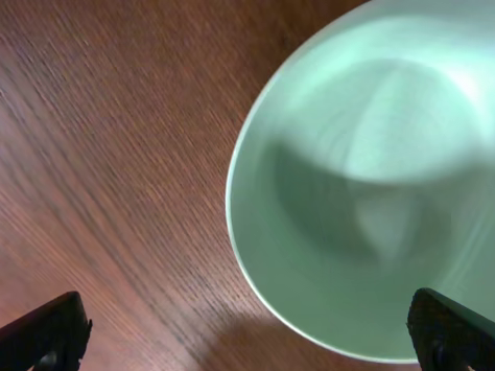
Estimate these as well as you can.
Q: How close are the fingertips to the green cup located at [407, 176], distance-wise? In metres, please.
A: 0.094 m
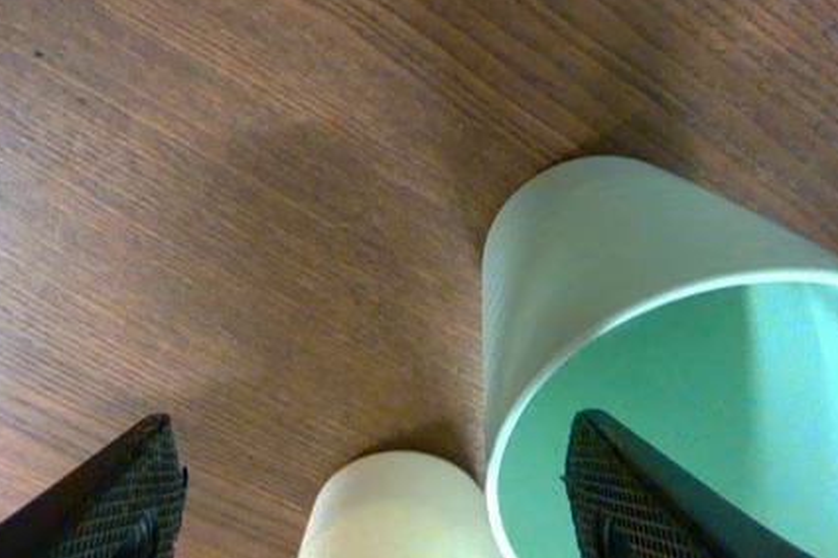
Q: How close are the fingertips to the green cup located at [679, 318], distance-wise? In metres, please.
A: 0.106 m
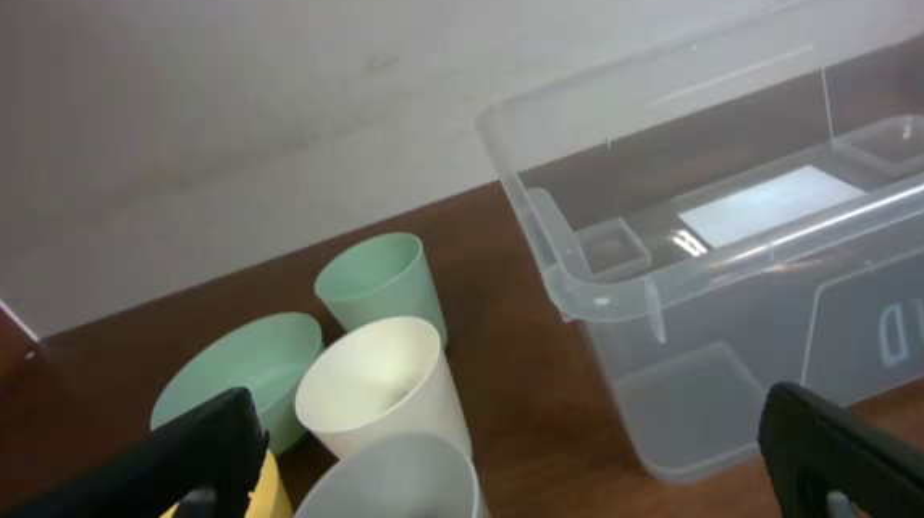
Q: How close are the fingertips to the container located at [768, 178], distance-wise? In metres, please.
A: 0.428 m
